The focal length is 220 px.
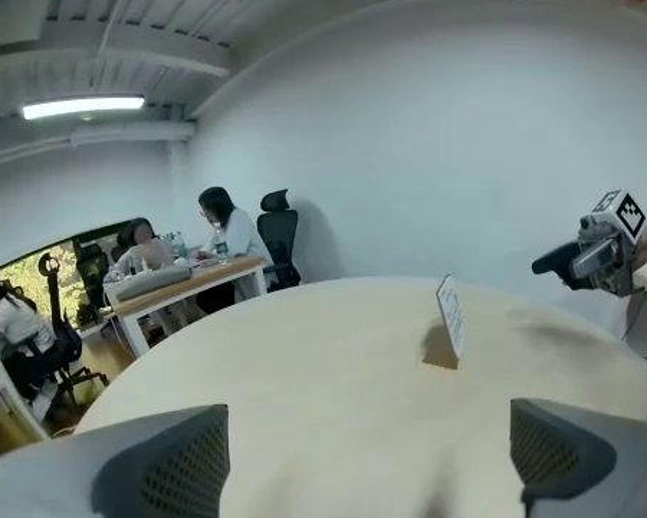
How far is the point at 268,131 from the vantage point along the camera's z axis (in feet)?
6.625

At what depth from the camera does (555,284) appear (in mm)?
887

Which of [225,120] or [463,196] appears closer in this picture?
[463,196]

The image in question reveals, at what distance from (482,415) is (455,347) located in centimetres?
9.9

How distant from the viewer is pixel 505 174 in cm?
99.6

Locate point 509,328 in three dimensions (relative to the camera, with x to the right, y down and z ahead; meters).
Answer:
(0.352, 0.124, 0.305)

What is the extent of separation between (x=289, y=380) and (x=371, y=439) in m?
0.149

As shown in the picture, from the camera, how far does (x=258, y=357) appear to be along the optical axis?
35.0 cm

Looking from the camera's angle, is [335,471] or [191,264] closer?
[335,471]

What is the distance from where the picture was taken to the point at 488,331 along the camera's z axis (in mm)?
311

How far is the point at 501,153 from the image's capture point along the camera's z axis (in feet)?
3.234

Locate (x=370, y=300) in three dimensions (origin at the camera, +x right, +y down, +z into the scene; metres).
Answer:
(0.116, 0.103, 0.532)

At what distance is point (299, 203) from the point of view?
77.88 inches

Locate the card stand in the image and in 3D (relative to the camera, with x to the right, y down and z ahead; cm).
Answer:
(450, 320), at (17.1, 8.0, 25.3)

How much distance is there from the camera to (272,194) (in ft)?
6.207

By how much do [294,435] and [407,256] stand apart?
4.807ft

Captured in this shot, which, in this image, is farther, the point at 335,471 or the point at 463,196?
the point at 463,196

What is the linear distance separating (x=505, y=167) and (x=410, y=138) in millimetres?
625
